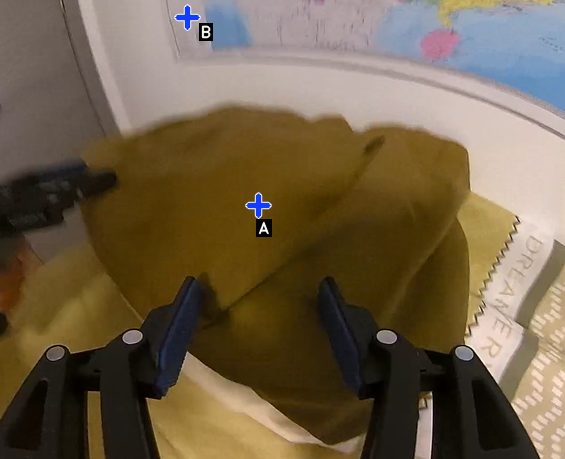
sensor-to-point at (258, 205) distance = 5.2 inches
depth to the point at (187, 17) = 13.9 inches
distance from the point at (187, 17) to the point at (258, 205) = 17.4 inches
